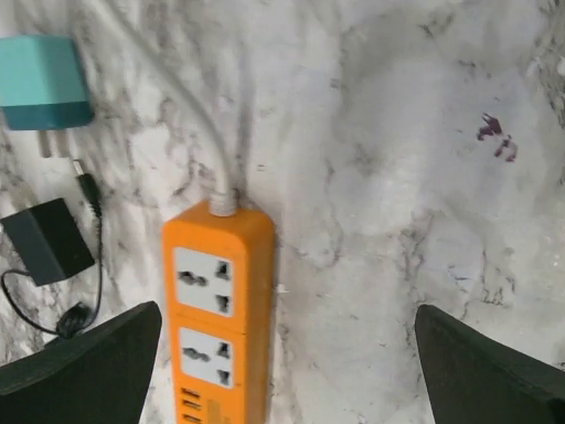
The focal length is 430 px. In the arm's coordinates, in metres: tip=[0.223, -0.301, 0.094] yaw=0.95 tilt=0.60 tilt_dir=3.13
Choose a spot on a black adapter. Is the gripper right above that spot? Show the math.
Black adapter: at (48, 241)
Spot straight below the gripper: (350, 241)
Gap right in the picture: about -0.185 m
Gap up in the picture: about -0.017 m
Picture right, in the arm's axes = (cos(yaw), sin(yaw)) = (cos(0.95), sin(0.95)) = (0.582, 0.813)
Picture up, in the arm's axes = (-sin(yaw), cos(yaw)) = (-0.813, 0.582)
Move = gap right * picture right + gap up * picture up = -0.185 * (0.582, 0.813) + (-0.017) * (-0.813, 0.582) = (-0.094, -0.160) m
Target = tip + move = (0.223, -0.301) + (-0.094, -0.160) = (0.129, -0.461) m
Distance to move = sqrt((-0.094)^2 + (-0.160)^2) = 0.186 m
Lined up (within 0.02 m)? 0.186 >= 0.02, so no
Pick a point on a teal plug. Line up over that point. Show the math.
Teal plug: at (39, 82)
Spot straight below the gripper: (350, 241)
Gap right in the picture: about -0.155 m
Gap up in the picture: about 0.074 m
Picture right, in the arm's axes = (cos(yaw), sin(yaw)) = (cos(0.95), sin(0.95)) = (0.582, 0.813)
Picture up, in the arm's axes = (-sin(yaw), cos(yaw)) = (-0.813, 0.582)
Move = gap right * picture right + gap up * picture up = -0.155 * (0.582, 0.813) + 0.074 * (-0.813, 0.582) = (-0.150, -0.083) m
Target = tip + move = (0.223, -0.301) + (-0.150, -0.083) = (0.073, -0.384) m
Distance to move = sqrt((-0.150)^2 + (-0.083)^2) = 0.171 m
Already lined up (within 0.02 m)? 0.171 >= 0.02, so no
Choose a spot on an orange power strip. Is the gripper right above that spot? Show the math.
Orange power strip: at (217, 330)
Spot straight below the gripper: (350, 241)
Gap right in the picture: about -0.063 m
Gap up in the picture: about -0.050 m
Picture right, in the arm's axes = (cos(yaw), sin(yaw)) = (cos(0.95), sin(0.95)) = (0.582, 0.813)
Picture up, in the arm's axes = (-sin(yaw), cos(yaw)) = (-0.813, 0.582)
Move = gap right * picture right + gap up * picture up = -0.063 * (0.582, 0.813) + (-0.050) * (-0.813, 0.582) = (0.004, -0.080) m
Target = tip + move = (0.223, -0.301) + (0.004, -0.080) = (0.227, -0.381) m
Distance to move = sqrt(0.004^2 + (-0.080)^2) = 0.080 m
Lined up (within 0.02 m)? 0.080 >= 0.02, so no
